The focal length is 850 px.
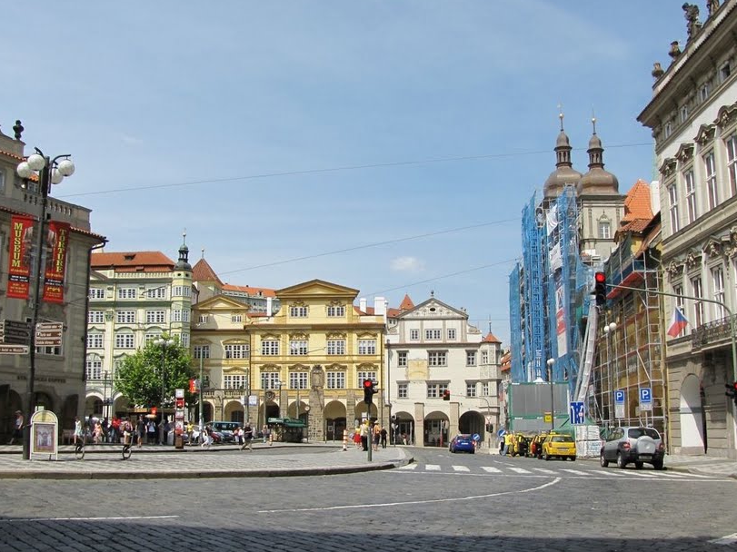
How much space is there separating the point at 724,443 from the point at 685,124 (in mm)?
14711

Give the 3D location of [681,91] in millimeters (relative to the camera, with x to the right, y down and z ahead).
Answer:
(14737, -8720, 40215)

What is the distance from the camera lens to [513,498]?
1614cm

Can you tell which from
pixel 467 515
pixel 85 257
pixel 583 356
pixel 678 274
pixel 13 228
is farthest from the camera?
pixel 583 356

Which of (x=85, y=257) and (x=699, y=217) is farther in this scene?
(x=85, y=257)

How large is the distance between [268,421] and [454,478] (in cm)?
5180

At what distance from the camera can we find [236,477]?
20951mm

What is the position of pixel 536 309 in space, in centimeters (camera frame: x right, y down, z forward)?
(1527, 301, 7747)

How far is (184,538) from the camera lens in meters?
9.69

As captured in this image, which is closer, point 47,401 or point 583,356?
point 47,401

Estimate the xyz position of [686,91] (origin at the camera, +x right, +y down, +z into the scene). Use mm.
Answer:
(14842, -8631, 39810)

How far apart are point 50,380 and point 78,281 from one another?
20.2ft

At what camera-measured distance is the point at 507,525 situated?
464 inches

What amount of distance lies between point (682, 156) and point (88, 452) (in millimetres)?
29304

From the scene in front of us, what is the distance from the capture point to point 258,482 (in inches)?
757

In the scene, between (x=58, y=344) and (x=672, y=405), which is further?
(x=672, y=405)

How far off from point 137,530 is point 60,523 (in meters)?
1.18

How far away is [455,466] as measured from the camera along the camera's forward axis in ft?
103

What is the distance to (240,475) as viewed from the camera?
21.3 metres

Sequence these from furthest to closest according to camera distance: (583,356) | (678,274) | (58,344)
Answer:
(583,356)
(678,274)
(58,344)

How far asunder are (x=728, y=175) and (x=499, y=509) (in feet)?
86.5

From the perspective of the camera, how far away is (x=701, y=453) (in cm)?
3959

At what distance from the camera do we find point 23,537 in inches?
375
